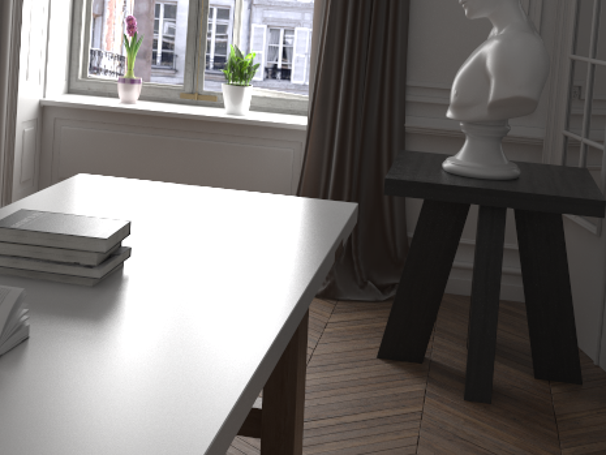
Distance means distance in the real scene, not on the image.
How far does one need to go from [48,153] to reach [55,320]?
4.08 m

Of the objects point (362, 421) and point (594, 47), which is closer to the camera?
point (362, 421)

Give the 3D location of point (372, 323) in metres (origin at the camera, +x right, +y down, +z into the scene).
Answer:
(0.29, 0.40, 4.97)

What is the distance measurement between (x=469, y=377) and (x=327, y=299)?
123 cm

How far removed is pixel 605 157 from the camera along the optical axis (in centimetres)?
461

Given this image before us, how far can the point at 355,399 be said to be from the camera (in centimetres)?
409

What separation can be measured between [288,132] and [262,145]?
0.51 ft

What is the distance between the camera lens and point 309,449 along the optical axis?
3643 mm

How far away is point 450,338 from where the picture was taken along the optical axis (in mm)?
4869

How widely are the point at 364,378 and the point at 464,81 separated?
1135 millimetres

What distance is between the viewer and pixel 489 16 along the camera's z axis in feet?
13.7

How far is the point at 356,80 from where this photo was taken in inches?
208

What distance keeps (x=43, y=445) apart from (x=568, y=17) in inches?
155

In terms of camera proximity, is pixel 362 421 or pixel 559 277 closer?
pixel 362 421

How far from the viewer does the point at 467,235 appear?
18.1ft

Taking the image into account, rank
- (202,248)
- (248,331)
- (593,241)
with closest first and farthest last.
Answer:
(248,331) < (202,248) < (593,241)

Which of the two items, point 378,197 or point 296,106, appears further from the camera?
point 296,106

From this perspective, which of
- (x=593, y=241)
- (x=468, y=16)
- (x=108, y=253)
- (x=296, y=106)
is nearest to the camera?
(x=108, y=253)

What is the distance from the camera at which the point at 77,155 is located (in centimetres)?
611

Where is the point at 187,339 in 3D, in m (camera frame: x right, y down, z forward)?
(-0.21, 0.20, 2.15)

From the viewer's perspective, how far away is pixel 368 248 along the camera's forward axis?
214 inches

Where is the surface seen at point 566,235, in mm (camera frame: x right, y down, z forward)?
(1130, 27, 5051)

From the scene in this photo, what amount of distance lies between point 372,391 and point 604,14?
1.81m
